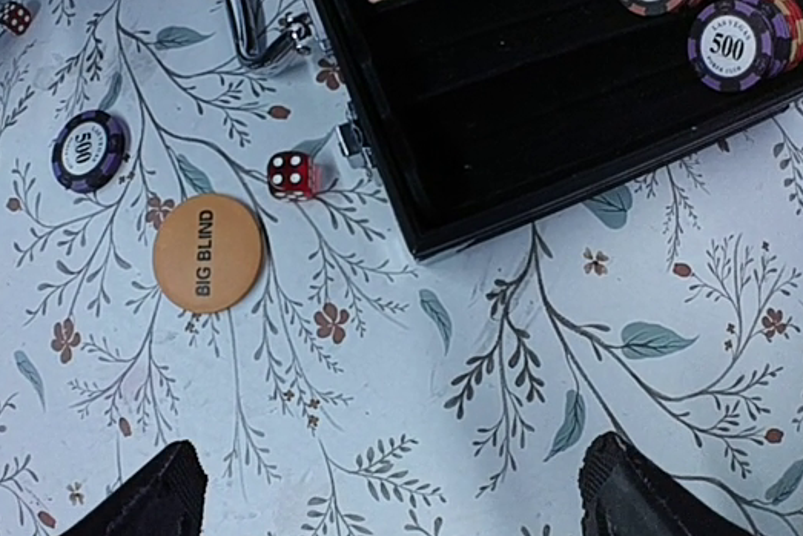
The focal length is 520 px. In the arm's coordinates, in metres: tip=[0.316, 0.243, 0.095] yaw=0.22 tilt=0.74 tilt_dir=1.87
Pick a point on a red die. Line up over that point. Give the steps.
Red die: pixel (289, 168)
Going straight down, the gripper lands at: (410, 419)
Error right in the picture ≈ -0.042 m
Error up in the picture ≈ 0.091 m
Picture right, in the arm's axes = (cos(yaw), sin(yaw)) = (cos(0.22), sin(0.22)) = (0.976, 0.218)
Picture up, in the arm's axes = (-sin(yaw), cos(yaw)) = (-0.218, 0.976)
Move = error right × picture right + error up × picture up = -0.042 × (0.976, 0.218) + 0.091 × (-0.218, 0.976) = (-0.061, 0.080) m
Target = tip + move = (0.316, 0.243) + (-0.061, 0.080) = (0.255, 0.323) m
Distance to move = √((-0.061)² + 0.080²) = 0.101 m
Already lined up (within 0.02 m)? 0.101 ≥ 0.02, so no
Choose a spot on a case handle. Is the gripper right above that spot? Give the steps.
Case handle: pixel (289, 45)
Going straight down, the gripper lands at: (410, 419)
Error right in the picture ≈ -0.043 m
Error up in the picture ≈ 0.142 m
Picture right, in the arm's axes = (cos(yaw), sin(yaw)) = (cos(0.22), sin(0.22)) = (0.976, 0.218)
Picture up, in the arm's axes = (-sin(yaw), cos(yaw)) = (-0.218, 0.976)
Move = error right × picture right + error up × picture up = -0.043 × (0.976, 0.218) + 0.142 × (-0.218, 0.976) = (-0.073, 0.129) m
Target = tip + move = (0.316, 0.243) + (-0.073, 0.129) = (0.243, 0.372) m
Distance to move = √((-0.073)² + 0.129²) = 0.148 m
Lined up (within 0.02 m)? 0.148 ≥ 0.02, so no
